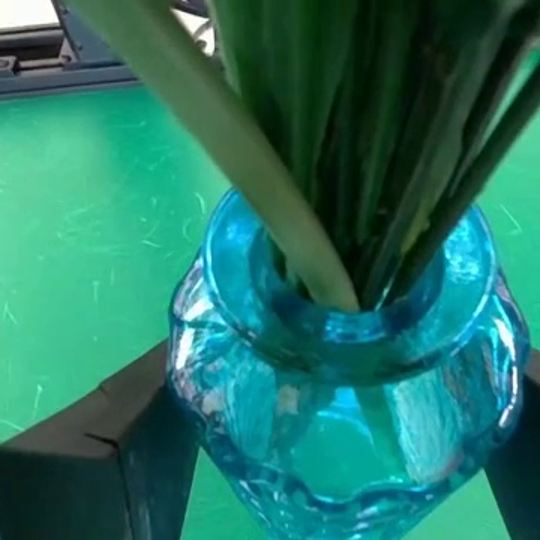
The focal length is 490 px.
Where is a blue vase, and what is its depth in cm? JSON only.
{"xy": [353, 407], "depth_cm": 6.6}
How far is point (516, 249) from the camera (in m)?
0.270
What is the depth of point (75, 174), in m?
0.322
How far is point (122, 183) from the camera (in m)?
0.316
